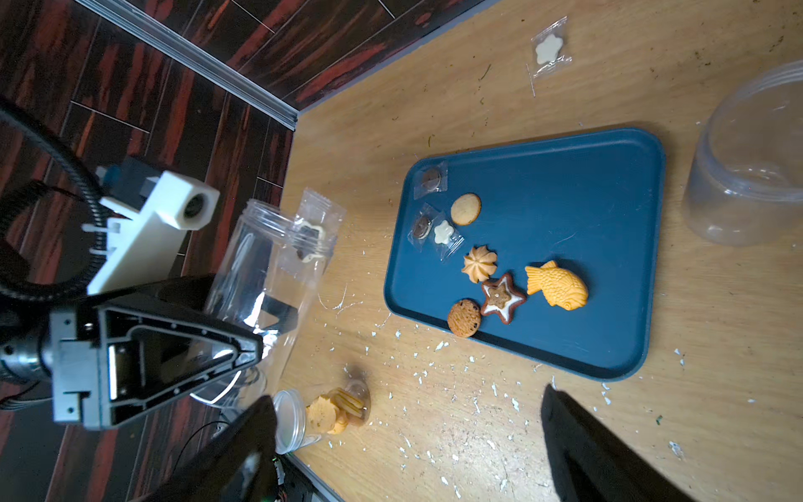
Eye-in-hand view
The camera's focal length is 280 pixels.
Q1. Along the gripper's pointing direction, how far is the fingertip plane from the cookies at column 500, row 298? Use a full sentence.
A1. In the gripper's forward direction, the gap from the tips to the cookies at column 500, row 298 measures 18.7 cm.

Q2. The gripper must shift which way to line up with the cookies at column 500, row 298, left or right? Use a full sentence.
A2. Measured against the claw, the cookies at column 500, row 298 lie right.

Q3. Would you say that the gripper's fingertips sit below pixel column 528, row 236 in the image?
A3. Yes.

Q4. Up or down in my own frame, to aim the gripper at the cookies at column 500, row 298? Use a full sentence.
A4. For pointing at the cookies at column 500, row 298, the required vertical shift in the gripper frame is down.

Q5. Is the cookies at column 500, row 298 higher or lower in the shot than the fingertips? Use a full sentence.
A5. The cookies at column 500, row 298 is higher in the shot.

